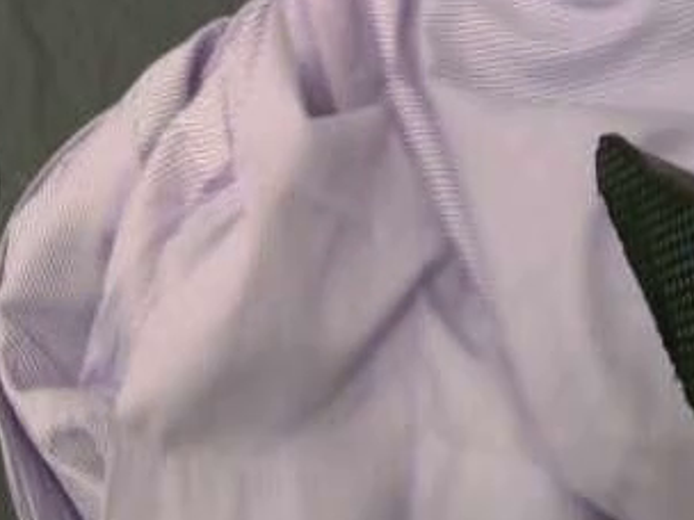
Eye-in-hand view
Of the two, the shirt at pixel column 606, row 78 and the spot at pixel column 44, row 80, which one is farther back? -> the spot at pixel column 44, row 80
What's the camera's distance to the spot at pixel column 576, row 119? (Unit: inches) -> approx. 10.4 inches
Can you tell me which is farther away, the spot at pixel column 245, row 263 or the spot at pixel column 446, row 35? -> the spot at pixel column 446, row 35
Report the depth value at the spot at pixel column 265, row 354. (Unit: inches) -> approx. 9.8 inches
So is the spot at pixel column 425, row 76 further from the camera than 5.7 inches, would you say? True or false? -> true
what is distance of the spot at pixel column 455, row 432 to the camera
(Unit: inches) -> approx. 9.7 inches
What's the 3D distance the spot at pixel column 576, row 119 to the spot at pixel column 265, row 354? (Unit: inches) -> approx. 4.8 inches
